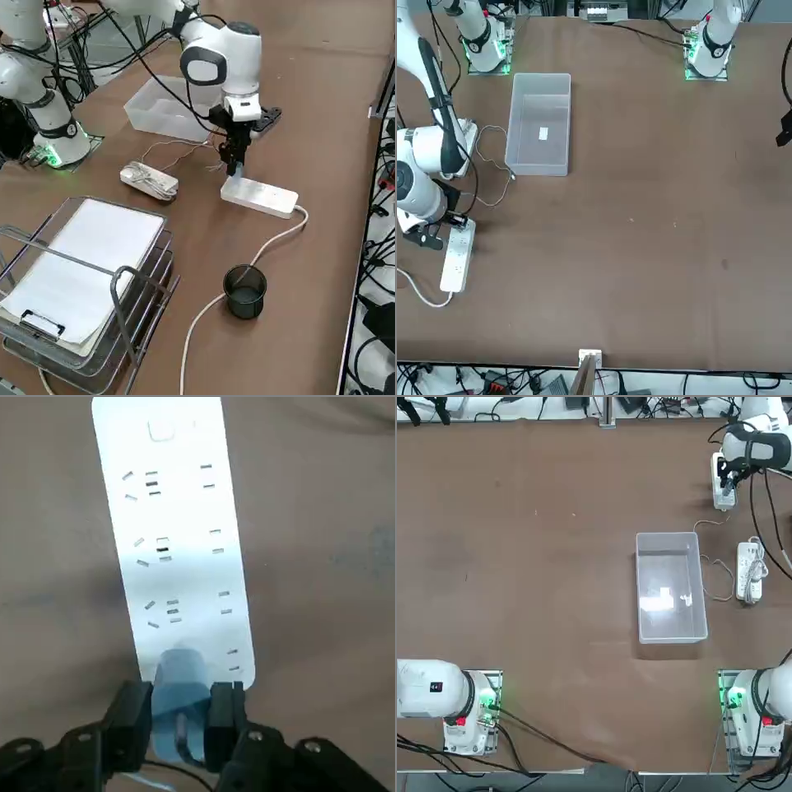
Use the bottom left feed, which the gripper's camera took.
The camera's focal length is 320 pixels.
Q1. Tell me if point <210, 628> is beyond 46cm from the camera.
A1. No.

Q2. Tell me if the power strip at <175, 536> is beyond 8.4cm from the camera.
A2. Yes.

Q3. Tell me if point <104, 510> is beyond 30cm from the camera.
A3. No.

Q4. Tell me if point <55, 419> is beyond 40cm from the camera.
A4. No.

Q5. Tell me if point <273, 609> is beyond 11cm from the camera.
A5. Yes.

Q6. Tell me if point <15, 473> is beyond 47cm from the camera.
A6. No.

